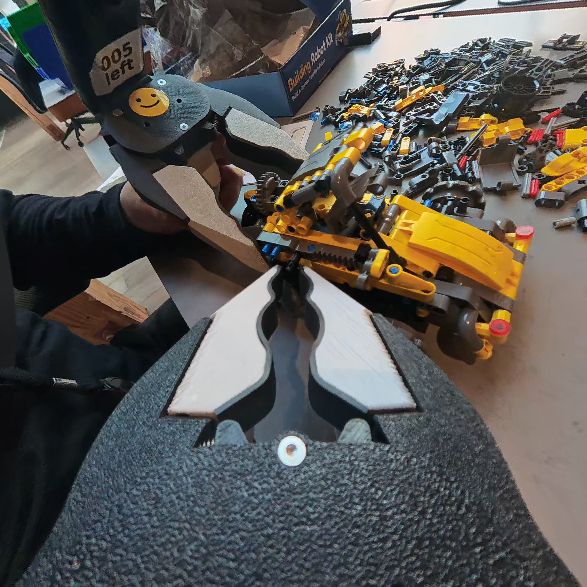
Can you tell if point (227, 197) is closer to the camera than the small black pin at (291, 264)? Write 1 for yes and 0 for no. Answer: 0
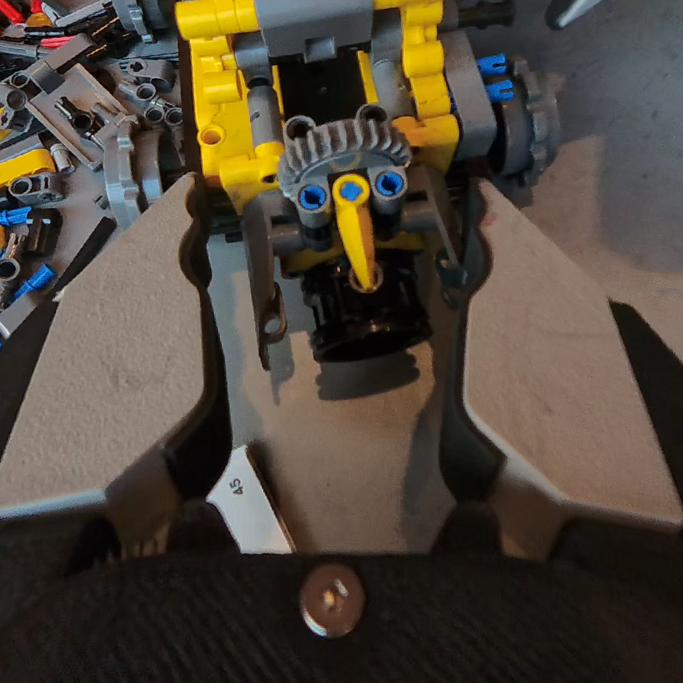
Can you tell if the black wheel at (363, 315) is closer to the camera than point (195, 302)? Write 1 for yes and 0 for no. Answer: 0
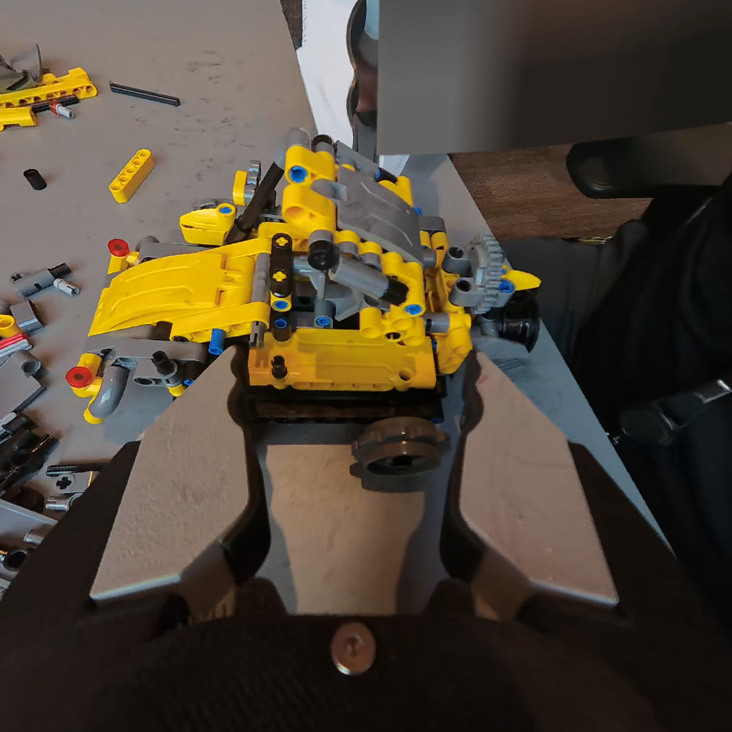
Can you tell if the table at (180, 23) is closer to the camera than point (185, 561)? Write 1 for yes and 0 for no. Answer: 0
